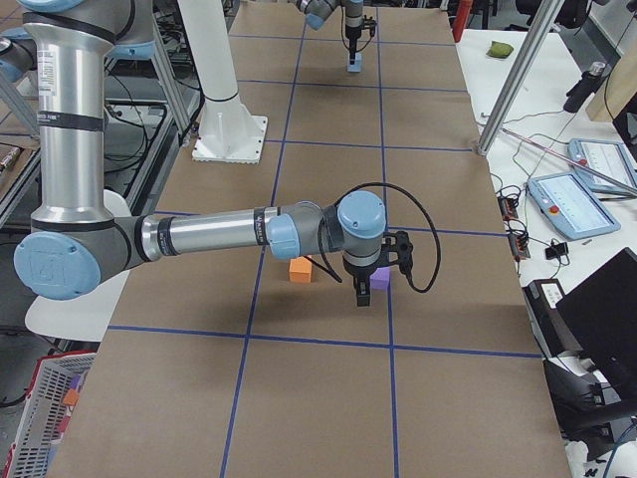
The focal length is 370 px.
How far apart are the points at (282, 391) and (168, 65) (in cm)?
108.6
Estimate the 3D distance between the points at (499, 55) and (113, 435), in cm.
238.1
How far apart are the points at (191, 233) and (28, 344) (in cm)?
160.0
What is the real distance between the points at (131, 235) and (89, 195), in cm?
13.5
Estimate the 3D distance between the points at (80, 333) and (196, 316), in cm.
70.6
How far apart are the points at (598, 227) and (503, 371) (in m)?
0.74
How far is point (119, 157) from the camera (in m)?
2.44
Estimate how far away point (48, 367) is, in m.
1.61
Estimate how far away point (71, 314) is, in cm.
146.1
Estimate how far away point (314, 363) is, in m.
0.98
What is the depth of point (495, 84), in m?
1.88
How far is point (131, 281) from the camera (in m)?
1.12
